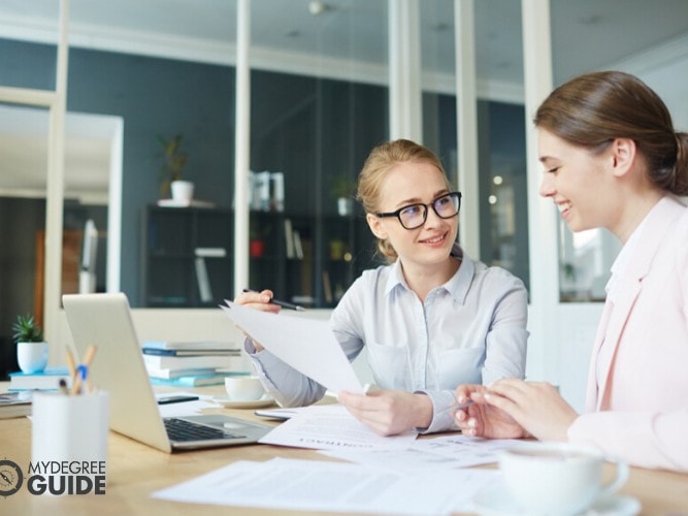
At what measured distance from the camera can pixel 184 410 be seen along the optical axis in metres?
1.52

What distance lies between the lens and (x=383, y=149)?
6.05 ft

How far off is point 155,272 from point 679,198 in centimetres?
339

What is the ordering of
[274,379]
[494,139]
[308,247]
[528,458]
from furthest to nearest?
[308,247], [494,139], [274,379], [528,458]

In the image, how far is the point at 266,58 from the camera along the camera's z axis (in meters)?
4.47

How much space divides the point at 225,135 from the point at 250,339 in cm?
299

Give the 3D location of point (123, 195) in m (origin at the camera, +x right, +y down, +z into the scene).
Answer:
(-1.31, -0.37, 4.26)

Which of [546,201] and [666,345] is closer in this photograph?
[666,345]

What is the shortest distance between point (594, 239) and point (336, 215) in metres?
1.82

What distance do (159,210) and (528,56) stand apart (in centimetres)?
228

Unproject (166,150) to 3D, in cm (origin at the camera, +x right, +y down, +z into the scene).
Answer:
(-107, -65, 434)

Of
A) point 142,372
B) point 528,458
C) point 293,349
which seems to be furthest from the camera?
point 293,349

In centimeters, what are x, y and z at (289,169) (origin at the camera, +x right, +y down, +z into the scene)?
(-34, -55, 441)

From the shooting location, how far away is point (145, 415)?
3.55ft

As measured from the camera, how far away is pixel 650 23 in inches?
122

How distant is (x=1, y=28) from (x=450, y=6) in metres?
2.57

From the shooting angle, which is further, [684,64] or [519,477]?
[684,64]

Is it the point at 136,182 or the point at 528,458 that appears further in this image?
the point at 136,182

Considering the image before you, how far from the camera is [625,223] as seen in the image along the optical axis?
4.25ft

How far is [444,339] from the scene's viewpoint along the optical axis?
168 centimetres

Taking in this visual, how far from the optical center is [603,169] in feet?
4.15

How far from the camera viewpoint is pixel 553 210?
3.27 m

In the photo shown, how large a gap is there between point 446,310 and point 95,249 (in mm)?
3322
